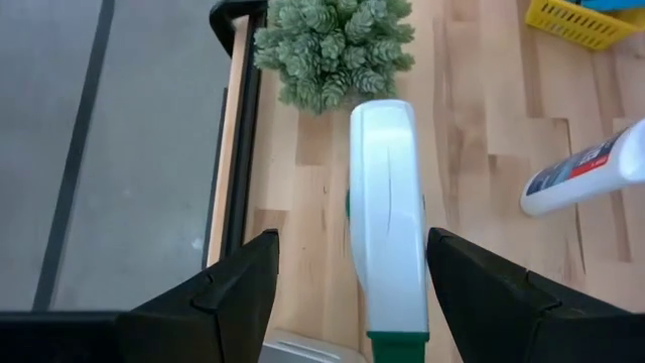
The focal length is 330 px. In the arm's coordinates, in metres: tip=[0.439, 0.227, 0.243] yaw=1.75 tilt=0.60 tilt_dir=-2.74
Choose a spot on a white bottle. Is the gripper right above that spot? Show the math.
White bottle: at (606, 167)
Spot straight below the gripper: (370, 254)
Gap right in the picture ≈ 0.166 m
Gap up in the picture ≈ 0.054 m
Picture right, in the arm's axes = (cos(yaw), sin(yaw)) = (cos(1.75), sin(1.75)) = (-0.178, 0.984)
Picture up, in the arm's axes = (-sin(yaw), cos(yaw)) = (-0.984, -0.178)
Move = gap right × picture right + gap up × picture up = 0.166 × (-0.178, 0.984) + 0.054 × (-0.984, -0.178) = (-0.083, 0.154) m
Target = tip + move = (0.439, 0.227) + (-0.083, 0.154) = (0.356, 0.381) m
Distance to move = √((-0.083)² + 0.154²) = 0.175 m
Lined up (within 0.02 m)? 0.175 ≥ 0.02, so no
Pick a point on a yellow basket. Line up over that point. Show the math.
Yellow basket: at (595, 29)
Spot straight below the gripper: (370, 254)
Gap right in the picture ≈ 0.251 m
Gap up in the picture ≈ 0.235 m
Picture right, in the arm's axes = (cos(yaw), sin(yaw)) = (cos(1.75), sin(1.75)) = (-0.178, 0.984)
Picture up, in the arm's axes = (-sin(yaw), cos(yaw)) = (-0.984, -0.178)
Move = gap right × picture right + gap up × picture up = 0.251 × (-0.178, 0.984) + 0.235 × (-0.984, -0.178) = (-0.276, 0.205) m
Target = tip + move = (0.439, 0.227) + (-0.276, 0.205) = (0.163, 0.432) m
Distance to move = √((-0.276)² + 0.205²) = 0.344 m
Lined up to begin with (within 0.02 m)? 0.344 ≥ 0.02, so no
